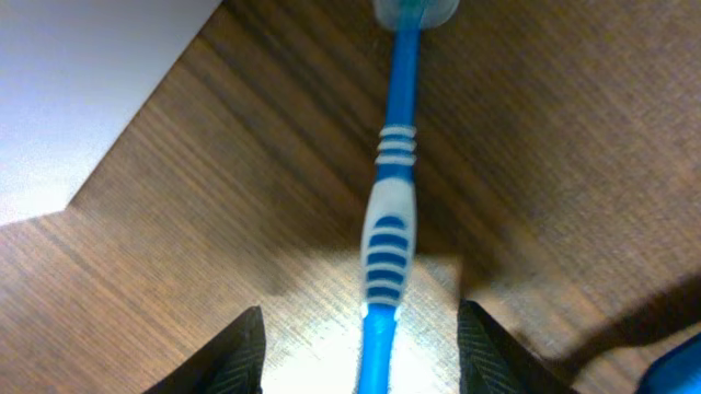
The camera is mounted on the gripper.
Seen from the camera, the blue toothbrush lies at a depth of 8.4 centimeters.
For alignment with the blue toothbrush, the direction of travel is right.
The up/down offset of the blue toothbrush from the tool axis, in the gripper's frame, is 7.5 centimeters up.
